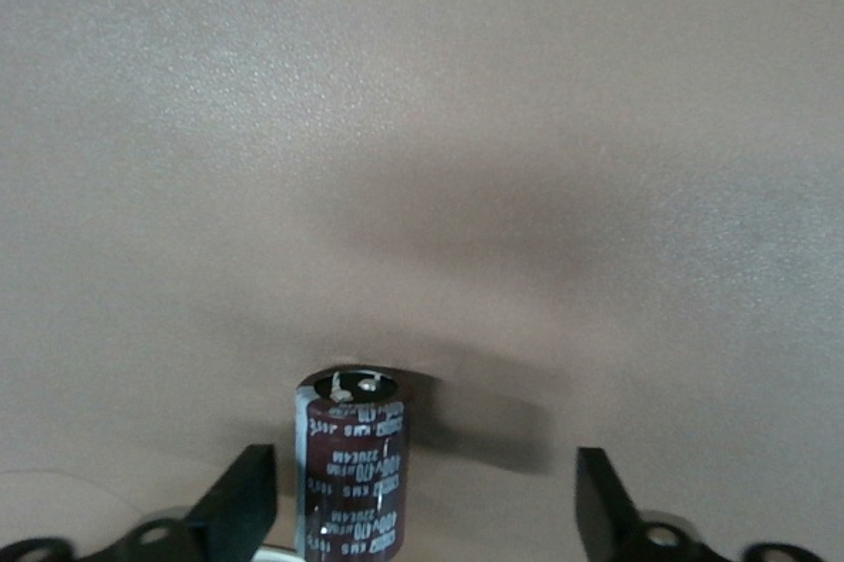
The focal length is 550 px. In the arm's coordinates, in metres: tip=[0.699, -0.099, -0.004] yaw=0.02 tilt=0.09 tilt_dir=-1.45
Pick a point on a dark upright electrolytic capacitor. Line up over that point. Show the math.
Dark upright electrolytic capacitor: at (353, 471)
Where the gripper would land: (425, 478)
Offset right in the picture ~ -0.016 m
Offset up in the picture ~ 0.019 m
Picture right, in the arm's axes = (cos(yaw), sin(yaw)) = (cos(0.02), sin(0.02)) = (1.000, 0.020)
Picture up, in the arm's axes = (-sin(yaw), cos(yaw)) = (-0.020, 1.000)
Move = offset right * picture right + offset up * picture up = -0.016 * (1.000, 0.020) + 0.019 * (-0.020, 1.000) = (-0.016, 0.019) m
Goal = tip + move = (0.699, -0.099) + (-0.016, 0.019) = (0.683, -0.080) m
Distance to move = sqrt((-0.016)**2 + 0.019**2) = 0.025 m
Lined up already (within 0.02 m)? 0.025 >= 0.02, so no
